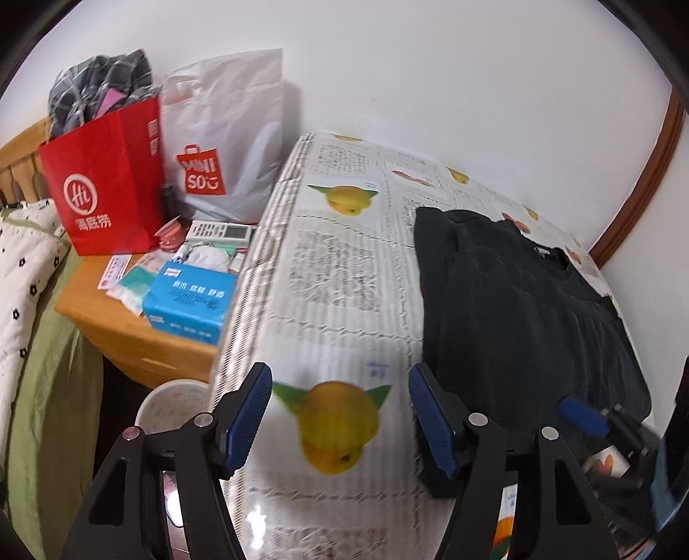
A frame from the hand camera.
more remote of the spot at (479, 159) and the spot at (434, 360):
The spot at (479, 159).
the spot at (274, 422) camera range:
144 mm.
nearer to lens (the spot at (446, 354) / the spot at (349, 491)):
The spot at (349, 491).
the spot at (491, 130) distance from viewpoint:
404 mm.
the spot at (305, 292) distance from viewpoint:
209 mm.
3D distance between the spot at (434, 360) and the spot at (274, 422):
127 mm.
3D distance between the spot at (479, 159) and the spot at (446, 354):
489 mm.
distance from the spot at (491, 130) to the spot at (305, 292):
521 mm.
